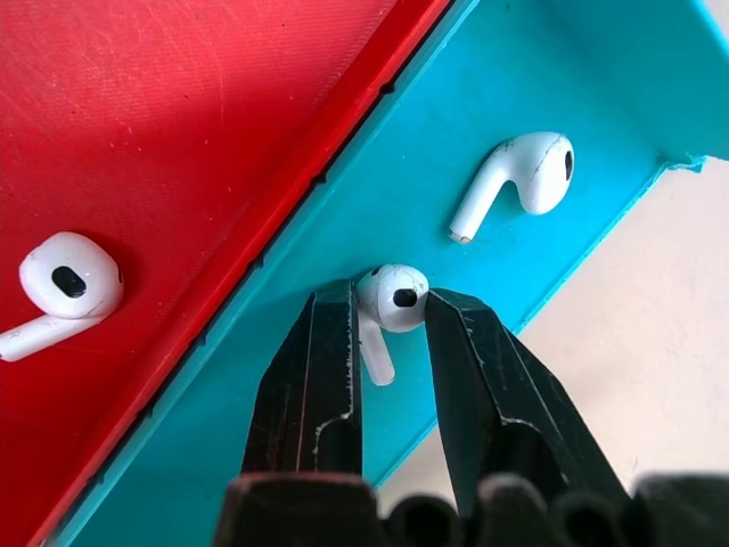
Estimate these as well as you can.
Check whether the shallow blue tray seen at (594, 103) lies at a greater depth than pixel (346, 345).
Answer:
yes
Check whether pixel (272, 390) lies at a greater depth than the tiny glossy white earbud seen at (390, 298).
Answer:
no
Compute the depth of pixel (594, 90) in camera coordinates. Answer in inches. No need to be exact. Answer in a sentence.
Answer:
Along the camera's viewing axis, pixel (594, 90) is 4 inches out.
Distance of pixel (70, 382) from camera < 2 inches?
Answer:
no
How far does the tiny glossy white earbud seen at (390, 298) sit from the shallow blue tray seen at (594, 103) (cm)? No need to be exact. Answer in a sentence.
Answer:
The direct distance between the shallow blue tray seen at (594, 103) and the tiny glossy white earbud seen at (390, 298) works out to 6 centimetres.
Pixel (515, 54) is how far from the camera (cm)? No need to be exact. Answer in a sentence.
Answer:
The estimated depth of pixel (515, 54) from the camera is 9 centimetres.
